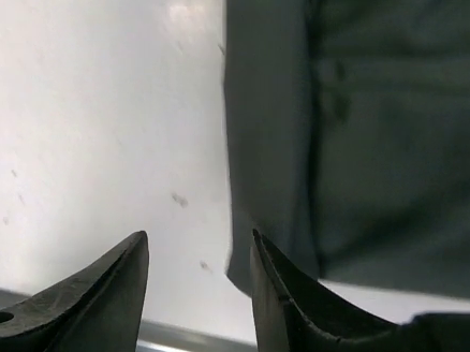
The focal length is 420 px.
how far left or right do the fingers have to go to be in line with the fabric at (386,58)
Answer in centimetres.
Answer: 7.9 cm right, more or less.
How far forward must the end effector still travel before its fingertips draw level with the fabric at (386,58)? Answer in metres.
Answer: Looks like 0.078 m.
